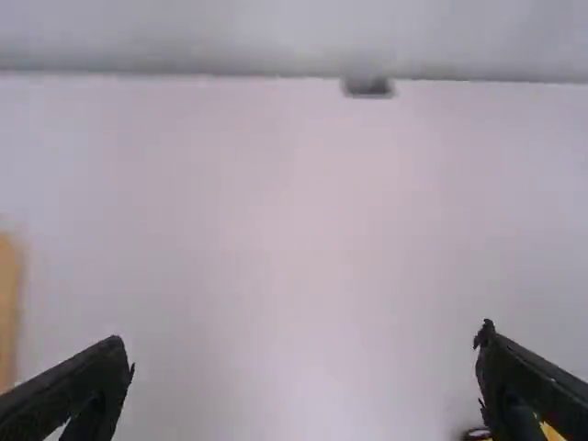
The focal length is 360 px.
farther item, pixel (x=14, y=137) vs pixel (x=54, y=390): pixel (x=14, y=137)
pixel (x=549, y=353) observed depth (centimeters): 34
distance between pixel (x=54, y=390) and pixel (x=11, y=187) (centimeters): 30
Distance (pixel (x=14, y=137), pixel (x=549, y=353)) (centimeters): 53
pixel (x=11, y=187) z-depth (centimeters): 29
